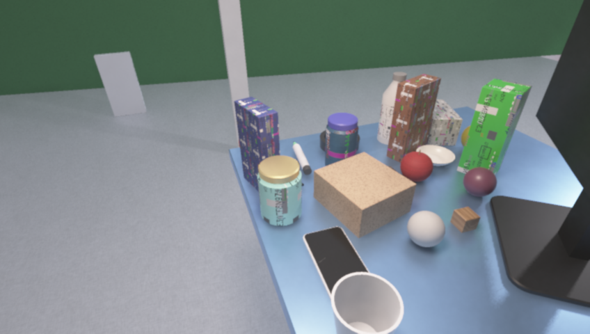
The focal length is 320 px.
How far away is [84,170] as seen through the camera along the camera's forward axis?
227.0cm

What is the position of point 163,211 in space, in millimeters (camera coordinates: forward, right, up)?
(1890, -770, -258)

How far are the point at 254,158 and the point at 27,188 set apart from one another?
2245mm

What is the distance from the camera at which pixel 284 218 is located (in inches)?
21.78

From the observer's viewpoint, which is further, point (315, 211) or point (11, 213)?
point (11, 213)

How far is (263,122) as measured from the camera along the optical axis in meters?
0.546

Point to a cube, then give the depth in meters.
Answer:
(465, 219), 0.533 meters

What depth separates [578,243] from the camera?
1.547 ft

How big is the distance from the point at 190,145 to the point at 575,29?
2.387 meters

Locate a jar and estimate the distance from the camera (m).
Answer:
[341, 137], 0.651 m

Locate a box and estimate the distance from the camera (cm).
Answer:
(493,124), 61.4 cm

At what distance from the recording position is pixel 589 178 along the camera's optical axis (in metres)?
0.453

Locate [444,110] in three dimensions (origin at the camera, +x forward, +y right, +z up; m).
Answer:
(0.799, 0.369, 0.138)

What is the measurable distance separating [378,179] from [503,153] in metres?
0.291

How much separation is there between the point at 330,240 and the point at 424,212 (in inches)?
6.09

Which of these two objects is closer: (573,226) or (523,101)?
(573,226)

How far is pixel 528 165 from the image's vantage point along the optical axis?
717 mm

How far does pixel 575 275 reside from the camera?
1.506 ft

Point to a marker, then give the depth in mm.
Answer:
[302, 159], 721 mm

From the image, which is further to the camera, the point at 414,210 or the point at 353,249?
the point at 414,210

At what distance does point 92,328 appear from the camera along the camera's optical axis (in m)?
1.293
